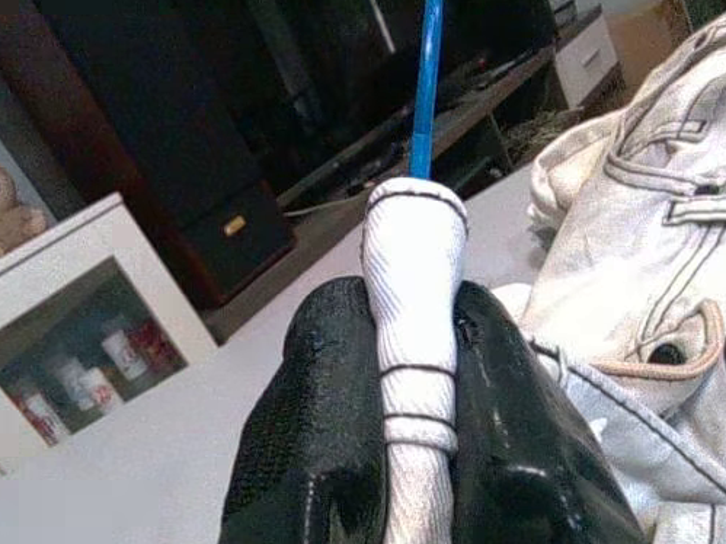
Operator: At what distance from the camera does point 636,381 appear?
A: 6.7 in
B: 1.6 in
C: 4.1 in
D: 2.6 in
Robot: A: 6.7 in
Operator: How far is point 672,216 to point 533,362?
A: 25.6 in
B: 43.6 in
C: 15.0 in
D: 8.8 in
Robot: D: 8.8 in
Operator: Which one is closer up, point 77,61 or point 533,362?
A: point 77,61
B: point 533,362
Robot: B: point 533,362
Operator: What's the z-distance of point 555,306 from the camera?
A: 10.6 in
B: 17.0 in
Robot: A: 10.6 in
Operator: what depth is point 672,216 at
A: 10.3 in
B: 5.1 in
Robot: A: 10.3 in
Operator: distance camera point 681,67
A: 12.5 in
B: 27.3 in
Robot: A: 12.5 in
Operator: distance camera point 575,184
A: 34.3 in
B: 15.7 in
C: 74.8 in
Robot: B: 15.7 in
